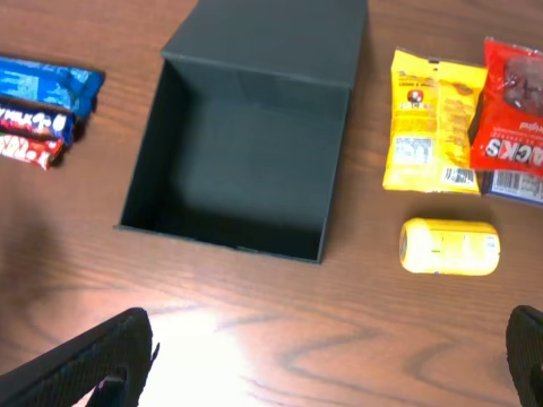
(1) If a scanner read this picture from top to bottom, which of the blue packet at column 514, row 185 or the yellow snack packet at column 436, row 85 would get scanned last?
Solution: the blue packet
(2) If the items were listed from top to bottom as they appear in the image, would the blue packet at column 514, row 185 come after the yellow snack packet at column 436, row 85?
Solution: yes
